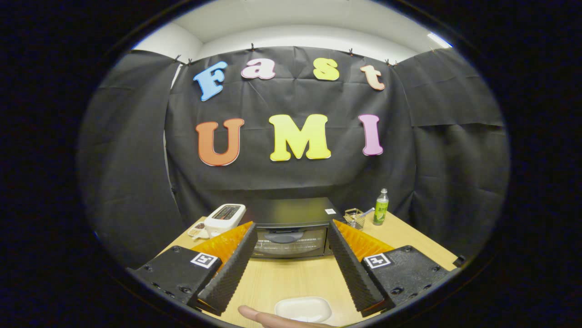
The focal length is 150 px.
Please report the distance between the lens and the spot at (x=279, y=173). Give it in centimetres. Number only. 79.2
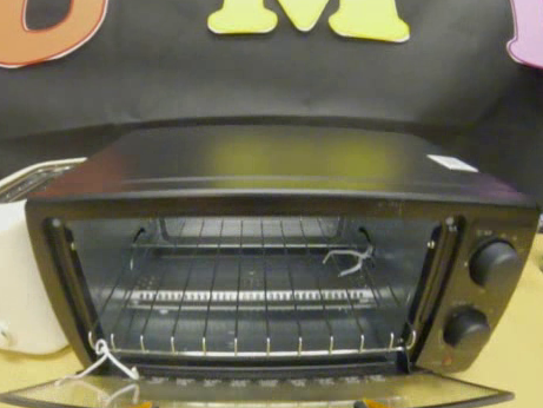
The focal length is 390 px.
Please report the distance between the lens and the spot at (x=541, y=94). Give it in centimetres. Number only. 61.7
